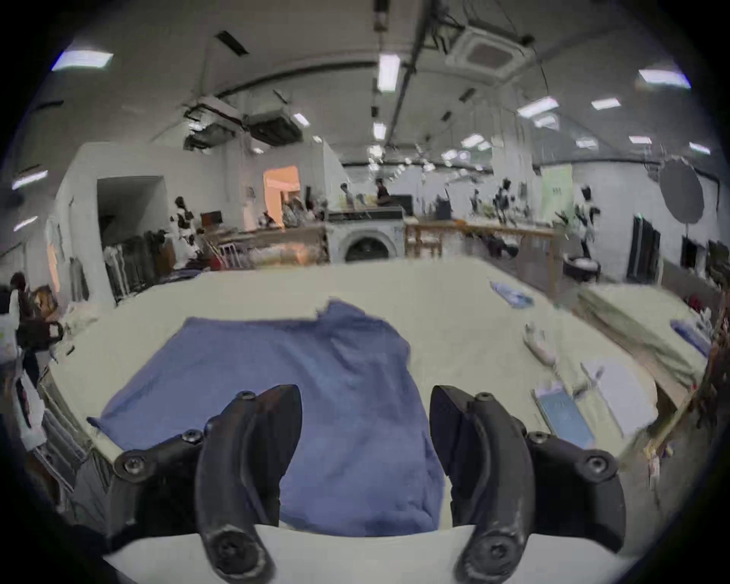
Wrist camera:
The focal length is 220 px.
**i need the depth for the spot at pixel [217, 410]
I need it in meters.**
Roughly 0.29 meters

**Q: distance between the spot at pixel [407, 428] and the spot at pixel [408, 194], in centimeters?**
Roughly 848 centimeters

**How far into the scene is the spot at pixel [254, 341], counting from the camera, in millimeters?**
Roughly 492 millimeters

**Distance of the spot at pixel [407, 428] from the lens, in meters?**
Roughly 0.27 meters

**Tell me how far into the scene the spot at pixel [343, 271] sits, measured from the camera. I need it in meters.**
Roughly 1.04 meters

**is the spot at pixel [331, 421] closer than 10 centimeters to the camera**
No

